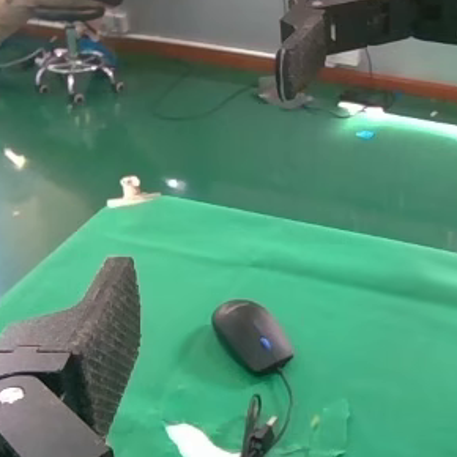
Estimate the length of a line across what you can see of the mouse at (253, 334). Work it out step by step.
Real size ≈ 6.0 cm
Opposite edges: (229, 352), (275, 319)
Size in the image = sqrt((275 - 229)^2 + (352 - 319)^2) = 57 px
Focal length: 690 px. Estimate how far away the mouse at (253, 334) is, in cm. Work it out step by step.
Distance from the camera = focal length * real size / size in the image = 690 * 6.0 / 57 = 72.6 cm
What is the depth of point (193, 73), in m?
3.64
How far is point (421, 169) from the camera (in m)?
2.73
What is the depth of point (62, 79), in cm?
353.7
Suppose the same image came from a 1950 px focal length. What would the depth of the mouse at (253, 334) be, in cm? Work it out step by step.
Distance from the camera = focal length * real size / size in the image = 1950 * 6.0 / 57 = 205.3 cm
